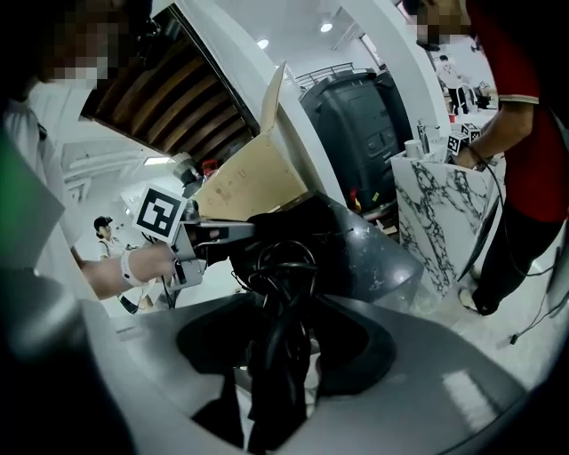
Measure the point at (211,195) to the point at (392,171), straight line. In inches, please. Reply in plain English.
Estimated: 45.2 inches.
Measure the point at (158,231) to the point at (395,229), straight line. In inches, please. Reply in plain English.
Estimated: 44.3 inches.
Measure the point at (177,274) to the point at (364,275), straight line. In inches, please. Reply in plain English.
Estimated: 11.3 inches.
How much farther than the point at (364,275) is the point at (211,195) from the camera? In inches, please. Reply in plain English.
The gap is 13.2 inches.
